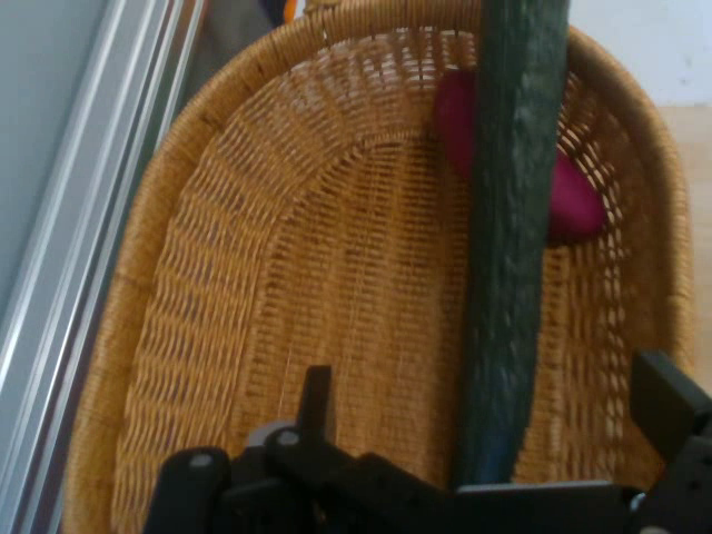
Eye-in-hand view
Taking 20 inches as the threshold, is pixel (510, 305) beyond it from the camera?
No.
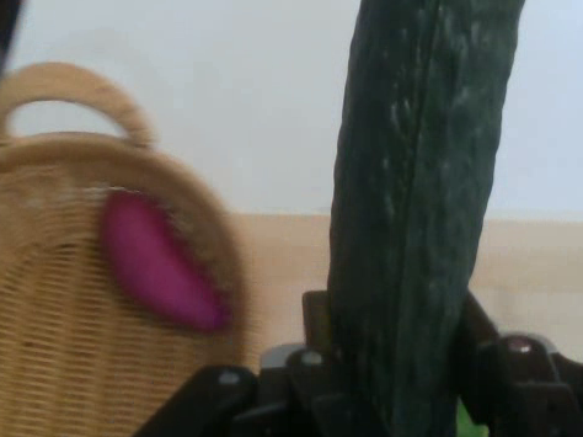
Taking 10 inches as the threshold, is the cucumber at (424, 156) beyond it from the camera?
No.
